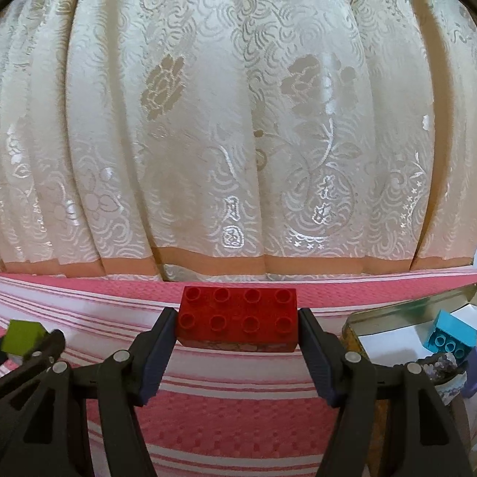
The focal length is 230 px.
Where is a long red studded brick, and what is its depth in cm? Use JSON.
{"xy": [237, 317], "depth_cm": 10.6}
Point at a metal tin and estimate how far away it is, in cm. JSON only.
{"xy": [416, 311], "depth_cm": 18.8}
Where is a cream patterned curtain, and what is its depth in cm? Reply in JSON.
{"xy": [233, 146], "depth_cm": 22.4}
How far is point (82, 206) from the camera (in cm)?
25.8
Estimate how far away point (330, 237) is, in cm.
28.9
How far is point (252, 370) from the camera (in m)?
0.184
